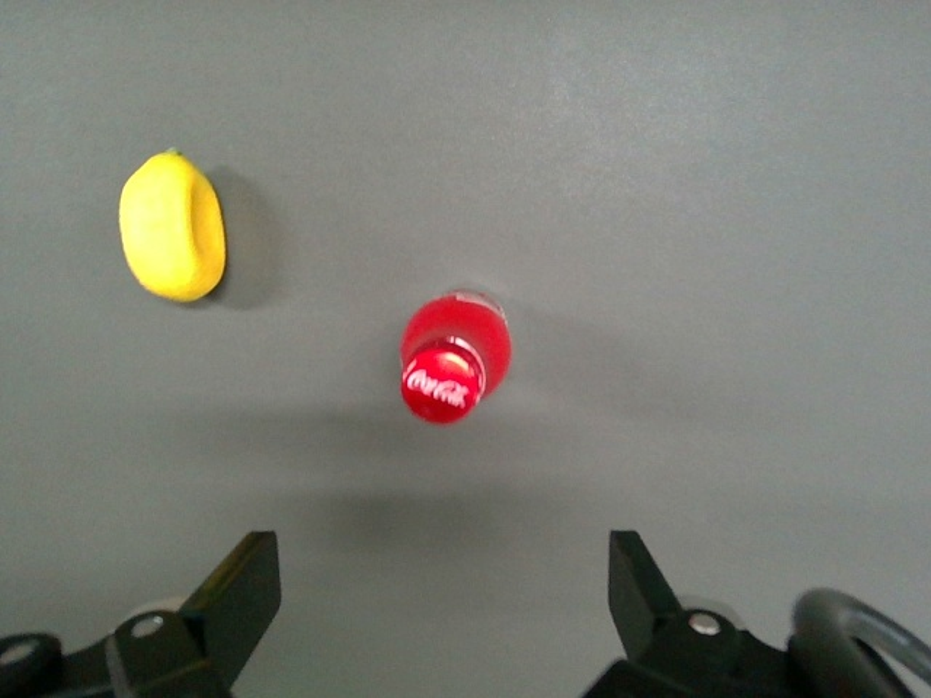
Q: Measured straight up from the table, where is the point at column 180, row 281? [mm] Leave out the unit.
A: 39
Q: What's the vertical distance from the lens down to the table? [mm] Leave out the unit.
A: 361
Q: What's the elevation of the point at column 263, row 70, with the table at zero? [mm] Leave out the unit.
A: 0
